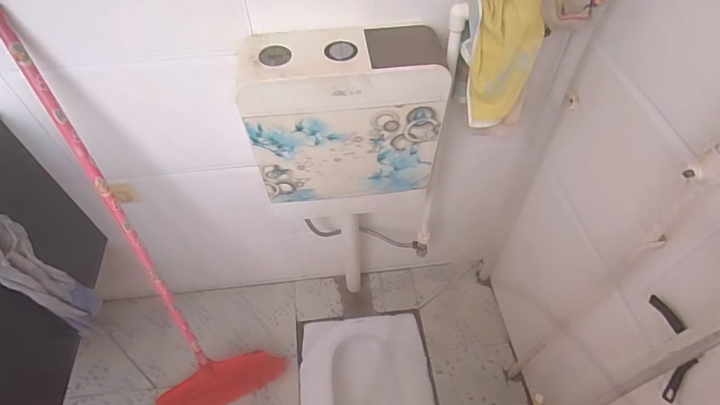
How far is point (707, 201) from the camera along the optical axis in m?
0.596

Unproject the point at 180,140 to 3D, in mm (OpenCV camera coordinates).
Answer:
(-434, -150, 1033)

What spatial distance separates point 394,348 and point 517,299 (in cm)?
42.2

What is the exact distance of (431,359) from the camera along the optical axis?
1.354 metres

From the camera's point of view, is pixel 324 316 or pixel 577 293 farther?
pixel 324 316

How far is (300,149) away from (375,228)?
493 millimetres

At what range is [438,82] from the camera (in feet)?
2.350

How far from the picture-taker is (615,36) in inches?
28.86

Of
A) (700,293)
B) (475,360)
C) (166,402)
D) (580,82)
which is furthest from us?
(475,360)

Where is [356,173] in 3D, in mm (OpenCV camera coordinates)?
(-7, -59, 876)

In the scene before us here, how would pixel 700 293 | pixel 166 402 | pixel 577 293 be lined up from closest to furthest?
1. pixel 700 293
2. pixel 577 293
3. pixel 166 402

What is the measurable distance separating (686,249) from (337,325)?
1011 mm

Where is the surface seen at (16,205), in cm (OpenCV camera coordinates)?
(-70.9, 0.7, 88.1)

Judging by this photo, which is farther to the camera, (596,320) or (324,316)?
(324,316)

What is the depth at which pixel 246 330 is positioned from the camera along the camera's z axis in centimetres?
139.7

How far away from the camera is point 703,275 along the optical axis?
0.621 metres

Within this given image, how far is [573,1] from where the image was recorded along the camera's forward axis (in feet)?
2.137

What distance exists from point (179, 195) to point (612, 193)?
0.993 metres

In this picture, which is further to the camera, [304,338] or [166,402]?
[304,338]

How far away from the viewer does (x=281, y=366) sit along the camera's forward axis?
4.352 ft

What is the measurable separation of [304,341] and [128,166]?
0.760 metres

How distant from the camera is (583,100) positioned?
0.837 meters

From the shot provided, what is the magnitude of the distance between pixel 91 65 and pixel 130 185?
12.07 inches
